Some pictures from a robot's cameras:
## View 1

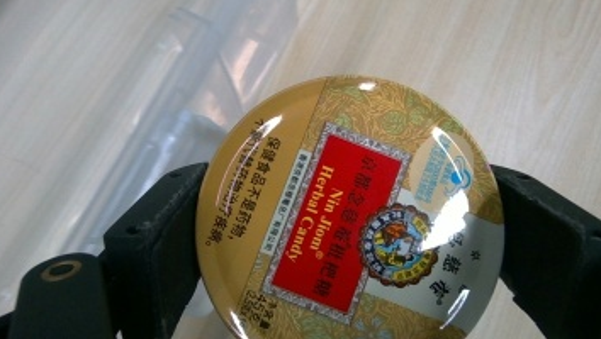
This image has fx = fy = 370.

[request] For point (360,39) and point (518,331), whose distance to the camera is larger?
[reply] Point (360,39)
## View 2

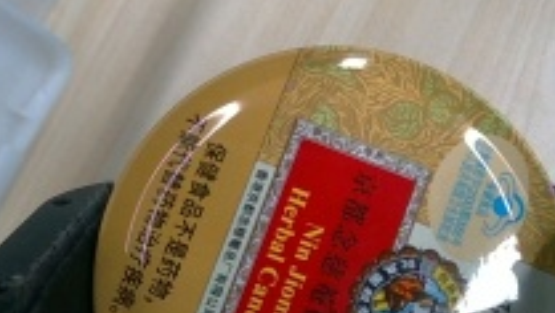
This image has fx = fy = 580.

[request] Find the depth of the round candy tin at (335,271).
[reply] 0.077m
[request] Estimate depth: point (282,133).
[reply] 0.079m
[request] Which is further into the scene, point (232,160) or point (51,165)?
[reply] Point (51,165)
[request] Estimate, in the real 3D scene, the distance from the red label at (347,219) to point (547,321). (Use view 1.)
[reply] 0.045m
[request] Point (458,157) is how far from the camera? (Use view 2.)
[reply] 0.079m
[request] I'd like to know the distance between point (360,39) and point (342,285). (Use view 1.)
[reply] 0.192m
